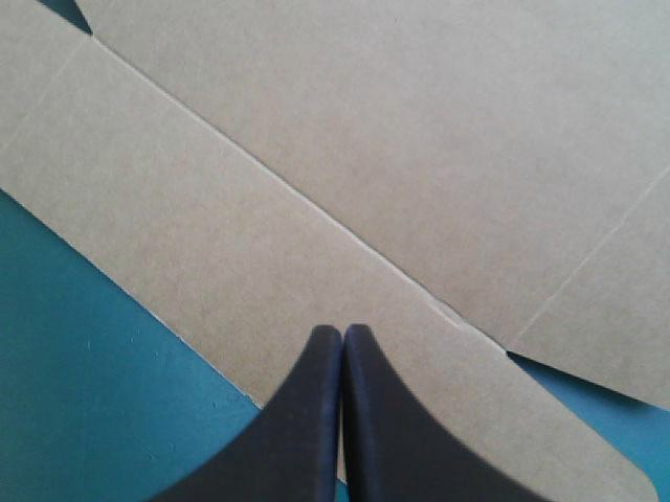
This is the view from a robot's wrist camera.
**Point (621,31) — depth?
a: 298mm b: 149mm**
a

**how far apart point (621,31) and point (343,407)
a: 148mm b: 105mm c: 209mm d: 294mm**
d

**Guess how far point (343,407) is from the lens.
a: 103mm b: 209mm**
a

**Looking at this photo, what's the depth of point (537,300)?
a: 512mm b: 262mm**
b

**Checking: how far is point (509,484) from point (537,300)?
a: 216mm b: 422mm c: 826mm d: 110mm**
a

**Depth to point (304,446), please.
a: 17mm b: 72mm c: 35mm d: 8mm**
b

